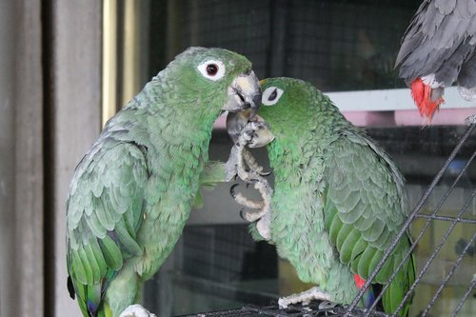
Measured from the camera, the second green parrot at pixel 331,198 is 111.4 centimeters away.
